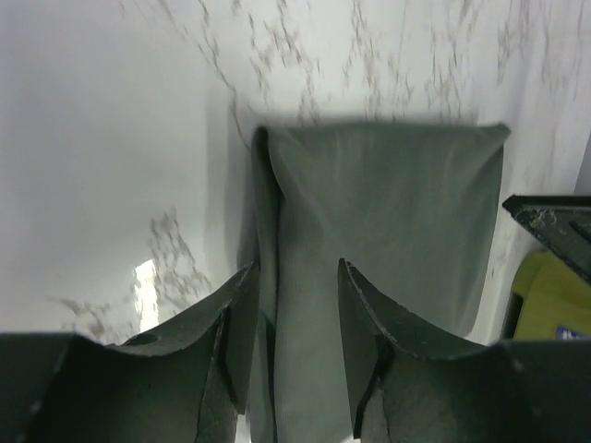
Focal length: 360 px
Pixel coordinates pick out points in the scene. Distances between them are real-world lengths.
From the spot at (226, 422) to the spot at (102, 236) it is 9 centimeters.
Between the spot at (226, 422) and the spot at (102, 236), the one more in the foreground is the spot at (226, 422).
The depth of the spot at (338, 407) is 25 centimeters.
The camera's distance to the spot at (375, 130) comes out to 22 centimeters.
